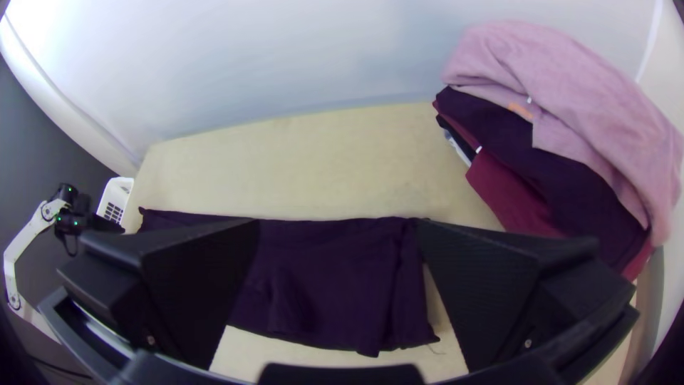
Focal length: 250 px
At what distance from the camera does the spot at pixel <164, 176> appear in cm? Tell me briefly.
Somewhere near 53.4 cm.
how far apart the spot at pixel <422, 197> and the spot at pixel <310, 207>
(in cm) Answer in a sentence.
They're about 15.9 cm apart.
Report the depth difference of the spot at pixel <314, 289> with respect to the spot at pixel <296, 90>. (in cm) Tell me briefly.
Just about -20.5 cm.
